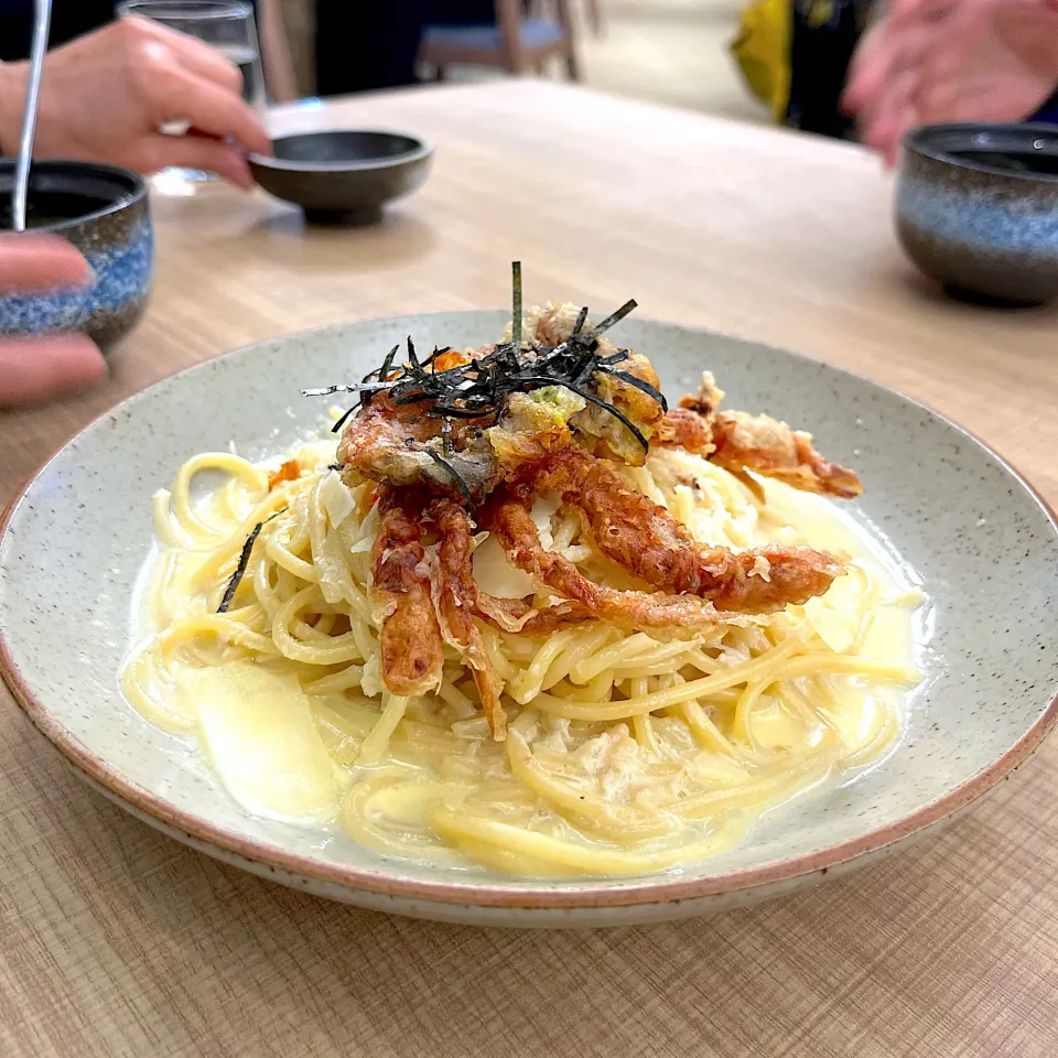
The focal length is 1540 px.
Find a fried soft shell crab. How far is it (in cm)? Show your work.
Pixel: (570, 450)
Opposite edges: (345, 481), (856, 494)
Span in the image = sqrt((856 - 345)^2 + (494 - 481)^2) = 511 px
Real span ≈ 13.4 cm
Depth = focal length * real span / span in the image = 1540 * 13.4 / 511 = 40.4 cm
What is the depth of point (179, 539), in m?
0.45
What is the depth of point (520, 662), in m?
0.41
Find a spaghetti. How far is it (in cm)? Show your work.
Pixel: (568, 688)
Opposite edges: (138, 649), (898, 710)
Span in the image = sqrt((898 - 138)^2 + (710 - 649)^2) = 762 px
Real span ≈ 20.2 cm
Depth = focal length * real span / span in the image = 1540 * 20.2 / 762 = 40.8 cm
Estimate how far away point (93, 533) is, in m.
0.43
